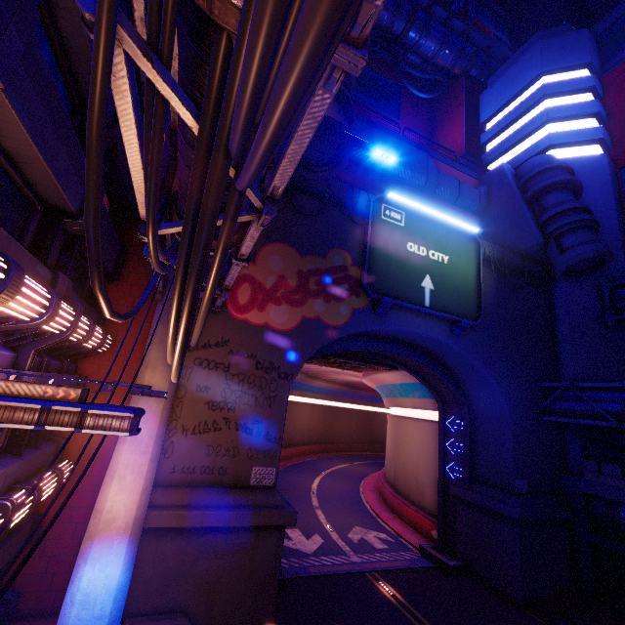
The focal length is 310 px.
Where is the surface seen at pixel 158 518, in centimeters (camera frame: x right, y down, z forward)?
(-483, 645, 980)

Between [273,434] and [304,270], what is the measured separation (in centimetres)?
713

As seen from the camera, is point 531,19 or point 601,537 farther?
point 531,19

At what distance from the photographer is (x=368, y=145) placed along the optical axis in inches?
382

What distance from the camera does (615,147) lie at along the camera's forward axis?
22.7 metres

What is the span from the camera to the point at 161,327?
33.1 feet

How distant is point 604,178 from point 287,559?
31831mm

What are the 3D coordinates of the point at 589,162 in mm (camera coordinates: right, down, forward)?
(20058, -10860, 22641)

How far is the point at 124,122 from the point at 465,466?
22.6 metres

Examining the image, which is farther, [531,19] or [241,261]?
[531,19]

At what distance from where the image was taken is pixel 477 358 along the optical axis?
17500 millimetres

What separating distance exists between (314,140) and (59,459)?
48.6ft

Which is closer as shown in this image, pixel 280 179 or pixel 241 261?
pixel 280 179

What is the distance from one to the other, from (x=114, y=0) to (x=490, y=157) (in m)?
34.6

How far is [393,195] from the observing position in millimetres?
15992

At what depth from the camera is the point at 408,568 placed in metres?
17.0

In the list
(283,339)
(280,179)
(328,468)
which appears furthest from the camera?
(328,468)

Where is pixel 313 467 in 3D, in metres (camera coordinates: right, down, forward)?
(0.19, 19.92, 40.22)

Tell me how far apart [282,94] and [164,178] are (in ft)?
20.8

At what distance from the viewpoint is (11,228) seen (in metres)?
6.88

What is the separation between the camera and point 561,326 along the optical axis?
20.5m

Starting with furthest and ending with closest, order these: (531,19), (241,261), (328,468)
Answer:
(531,19), (328,468), (241,261)

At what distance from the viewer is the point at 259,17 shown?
1.21 meters
